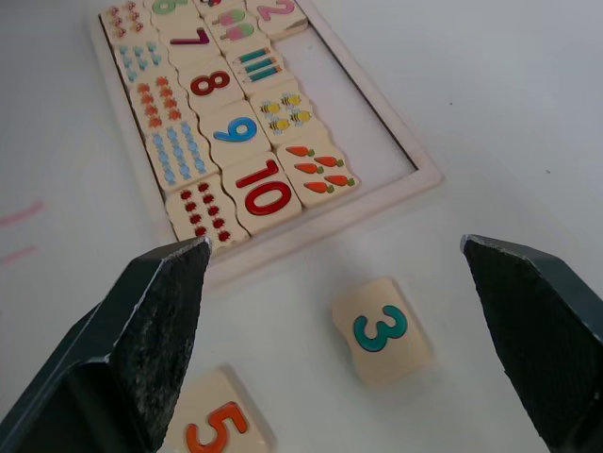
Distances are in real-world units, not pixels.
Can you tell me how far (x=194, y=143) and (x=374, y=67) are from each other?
0.348ft

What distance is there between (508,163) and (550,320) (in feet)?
0.426

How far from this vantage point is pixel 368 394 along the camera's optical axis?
0.138 metres

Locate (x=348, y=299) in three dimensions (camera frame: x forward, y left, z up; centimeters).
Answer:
(15.3, -1.9, -3.1)

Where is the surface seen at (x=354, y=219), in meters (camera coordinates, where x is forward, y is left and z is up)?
(0.166, -0.024, 0.002)

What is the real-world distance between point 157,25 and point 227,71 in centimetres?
6.0

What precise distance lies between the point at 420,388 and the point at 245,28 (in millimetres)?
206

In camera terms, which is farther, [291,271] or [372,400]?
[291,271]

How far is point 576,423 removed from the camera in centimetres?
6.2

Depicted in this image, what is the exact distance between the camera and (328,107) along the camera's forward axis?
0.192 metres

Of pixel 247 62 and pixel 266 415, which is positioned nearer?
pixel 266 415

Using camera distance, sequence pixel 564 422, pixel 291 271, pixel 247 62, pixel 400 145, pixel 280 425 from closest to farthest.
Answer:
pixel 564 422 → pixel 280 425 → pixel 291 271 → pixel 400 145 → pixel 247 62

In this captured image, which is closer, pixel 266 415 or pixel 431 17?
pixel 266 415

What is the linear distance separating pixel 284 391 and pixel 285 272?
4.7 centimetres

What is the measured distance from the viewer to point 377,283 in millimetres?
155

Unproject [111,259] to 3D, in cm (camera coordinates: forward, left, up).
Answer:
(16.5, 8.5, -1.6)

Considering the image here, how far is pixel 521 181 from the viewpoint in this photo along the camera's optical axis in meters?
0.171

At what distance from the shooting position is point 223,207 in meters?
0.168

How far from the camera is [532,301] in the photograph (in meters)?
0.072

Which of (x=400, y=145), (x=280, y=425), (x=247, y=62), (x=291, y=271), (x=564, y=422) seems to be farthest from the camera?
(x=247, y=62)

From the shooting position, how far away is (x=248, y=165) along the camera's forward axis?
0.577 feet

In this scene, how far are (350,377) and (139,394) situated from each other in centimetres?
9.6

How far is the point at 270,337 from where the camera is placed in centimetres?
14.8
